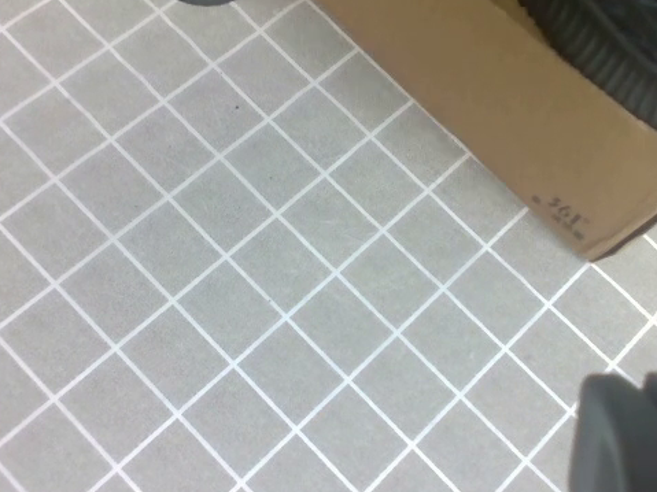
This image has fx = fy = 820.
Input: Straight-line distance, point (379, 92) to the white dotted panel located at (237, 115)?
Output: I can't answer that: there isn't a white dotted panel in the photo.
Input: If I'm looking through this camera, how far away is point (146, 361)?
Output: 431 millimetres.
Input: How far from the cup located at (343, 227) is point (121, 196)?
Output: The camera can't see the cup from here.
